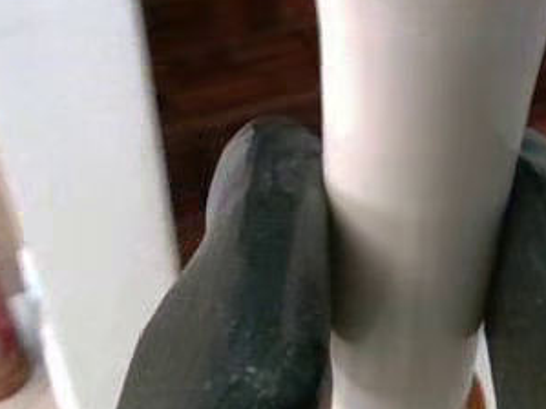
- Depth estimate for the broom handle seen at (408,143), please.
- roughly 6.8 cm
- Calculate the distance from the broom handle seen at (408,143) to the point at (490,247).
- roughly 1.9 cm
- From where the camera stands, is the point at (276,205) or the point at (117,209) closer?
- the point at (276,205)
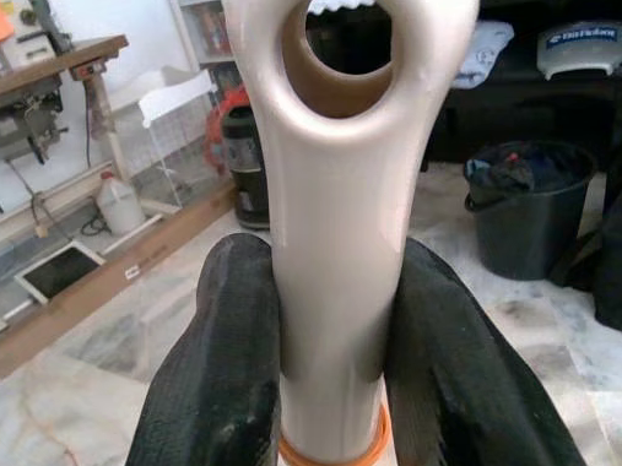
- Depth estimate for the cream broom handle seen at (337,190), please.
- roughly 6.6 cm
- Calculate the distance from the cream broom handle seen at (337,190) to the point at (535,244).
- roughly 120.7 cm
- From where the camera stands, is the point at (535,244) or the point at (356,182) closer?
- the point at (356,182)
